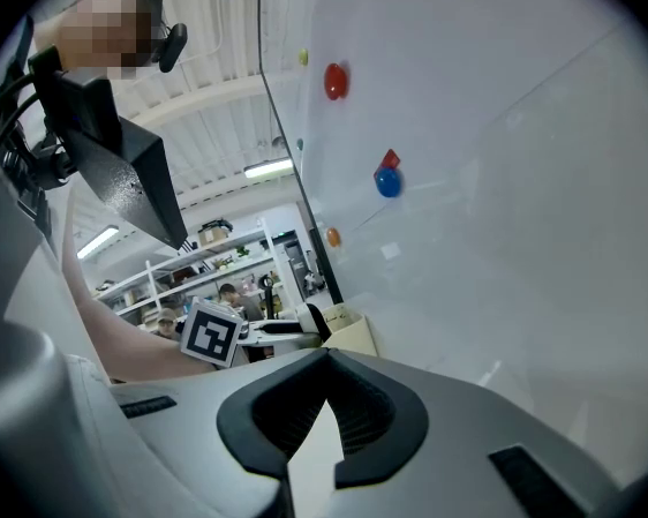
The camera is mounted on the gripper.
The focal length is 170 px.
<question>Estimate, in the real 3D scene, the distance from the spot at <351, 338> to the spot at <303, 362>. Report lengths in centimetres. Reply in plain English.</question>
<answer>The estimated distance from the spot at <303, 362> to the spot at <351, 338> is 17.1 centimeters.</answer>
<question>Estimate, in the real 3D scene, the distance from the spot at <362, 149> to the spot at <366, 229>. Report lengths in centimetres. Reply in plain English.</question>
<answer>The estimated distance from the spot at <366, 229> to the spot at <362, 149> is 7.6 centimeters.</answer>
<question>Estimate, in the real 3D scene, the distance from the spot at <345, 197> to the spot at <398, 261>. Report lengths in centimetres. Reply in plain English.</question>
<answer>The estimated distance from the spot at <398, 261> to the spot at <345, 197> is 10.0 centimeters.</answer>
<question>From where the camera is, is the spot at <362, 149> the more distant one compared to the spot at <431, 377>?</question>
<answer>Yes.</answer>
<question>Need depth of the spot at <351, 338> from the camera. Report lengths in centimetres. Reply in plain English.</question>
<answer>Seen from the camera, the spot at <351, 338> lies at a depth of 23.7 centimeters.</answer>
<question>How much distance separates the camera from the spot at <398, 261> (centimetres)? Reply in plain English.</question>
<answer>The depth of the spot at <398, 261> is 14.2 centimeters.</answer>
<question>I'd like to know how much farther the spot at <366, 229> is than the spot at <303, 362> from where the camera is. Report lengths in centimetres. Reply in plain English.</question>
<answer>How much farther the spot at <366, 229> is than the spot at <303, 362> from the camera: 9.1 centimeters.</answer>
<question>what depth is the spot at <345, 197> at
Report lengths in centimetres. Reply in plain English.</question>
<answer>In camera coordinates, the spot at <345, 197> has a depth of 19.8 centimeters.</answer>
